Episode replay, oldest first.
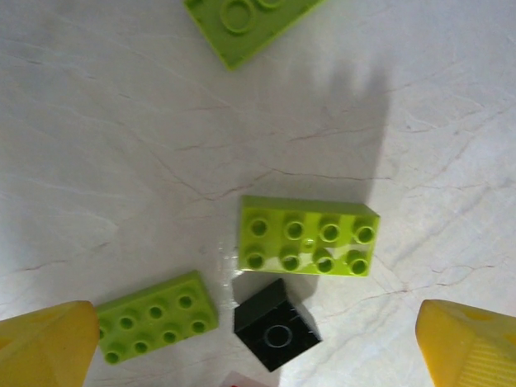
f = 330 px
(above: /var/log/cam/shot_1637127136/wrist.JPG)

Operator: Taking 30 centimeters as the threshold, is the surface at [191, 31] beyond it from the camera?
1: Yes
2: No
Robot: 2
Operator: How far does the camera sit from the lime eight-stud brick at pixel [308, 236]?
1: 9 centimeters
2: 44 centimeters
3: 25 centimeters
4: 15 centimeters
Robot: 4
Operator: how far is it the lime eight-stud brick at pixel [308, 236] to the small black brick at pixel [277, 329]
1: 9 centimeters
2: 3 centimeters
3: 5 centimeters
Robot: 3
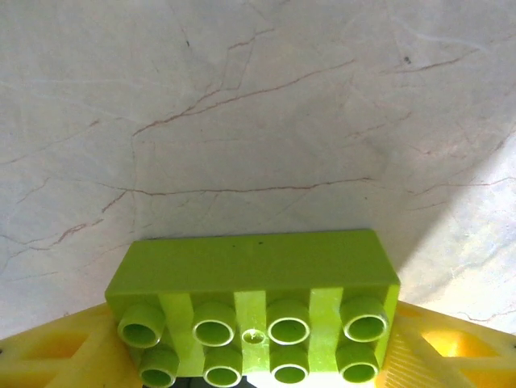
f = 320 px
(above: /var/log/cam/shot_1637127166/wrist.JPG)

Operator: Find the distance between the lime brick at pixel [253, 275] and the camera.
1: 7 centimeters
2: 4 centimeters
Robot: 1
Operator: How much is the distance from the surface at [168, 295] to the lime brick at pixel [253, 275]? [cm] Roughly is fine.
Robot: 2 centimeters
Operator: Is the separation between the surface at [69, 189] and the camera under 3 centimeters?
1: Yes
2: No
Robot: 2
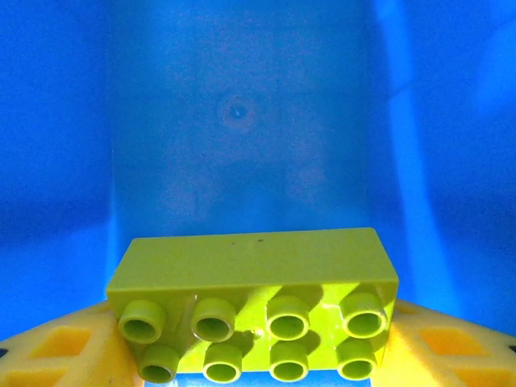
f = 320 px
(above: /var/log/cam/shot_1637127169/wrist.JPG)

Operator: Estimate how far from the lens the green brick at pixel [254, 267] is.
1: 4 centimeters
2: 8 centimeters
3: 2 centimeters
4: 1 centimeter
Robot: 2
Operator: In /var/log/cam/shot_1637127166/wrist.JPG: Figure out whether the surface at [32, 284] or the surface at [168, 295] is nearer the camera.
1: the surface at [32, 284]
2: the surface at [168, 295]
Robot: 2
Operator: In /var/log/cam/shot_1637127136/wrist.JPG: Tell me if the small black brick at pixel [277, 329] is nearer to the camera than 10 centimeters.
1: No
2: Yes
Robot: 1
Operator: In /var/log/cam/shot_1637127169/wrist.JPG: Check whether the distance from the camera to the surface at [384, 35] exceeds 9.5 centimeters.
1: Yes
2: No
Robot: 1
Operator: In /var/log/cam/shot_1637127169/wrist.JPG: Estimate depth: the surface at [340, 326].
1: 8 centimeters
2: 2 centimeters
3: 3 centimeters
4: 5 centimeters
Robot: 1
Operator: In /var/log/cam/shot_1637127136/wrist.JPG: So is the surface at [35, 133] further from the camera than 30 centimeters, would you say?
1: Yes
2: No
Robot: 2
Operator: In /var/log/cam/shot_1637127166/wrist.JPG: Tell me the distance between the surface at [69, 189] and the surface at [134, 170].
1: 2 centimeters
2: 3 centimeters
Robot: 1
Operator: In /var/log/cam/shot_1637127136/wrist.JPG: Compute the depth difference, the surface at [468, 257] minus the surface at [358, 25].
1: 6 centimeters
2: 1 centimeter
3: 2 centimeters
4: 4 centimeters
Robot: 4
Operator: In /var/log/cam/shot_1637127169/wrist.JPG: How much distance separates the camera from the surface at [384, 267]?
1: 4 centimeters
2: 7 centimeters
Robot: 2
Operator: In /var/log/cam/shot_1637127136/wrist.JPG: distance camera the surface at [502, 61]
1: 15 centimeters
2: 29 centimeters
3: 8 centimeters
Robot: 1
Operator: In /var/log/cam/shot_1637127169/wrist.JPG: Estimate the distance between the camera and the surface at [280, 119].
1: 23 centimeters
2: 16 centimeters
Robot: 2
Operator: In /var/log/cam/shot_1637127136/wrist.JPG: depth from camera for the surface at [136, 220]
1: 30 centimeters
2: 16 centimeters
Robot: 2
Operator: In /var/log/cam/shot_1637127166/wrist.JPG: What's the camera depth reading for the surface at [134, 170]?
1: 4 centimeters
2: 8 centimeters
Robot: 2
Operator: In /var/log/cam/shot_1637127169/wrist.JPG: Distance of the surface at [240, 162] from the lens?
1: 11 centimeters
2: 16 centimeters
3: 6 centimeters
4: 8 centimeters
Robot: 2
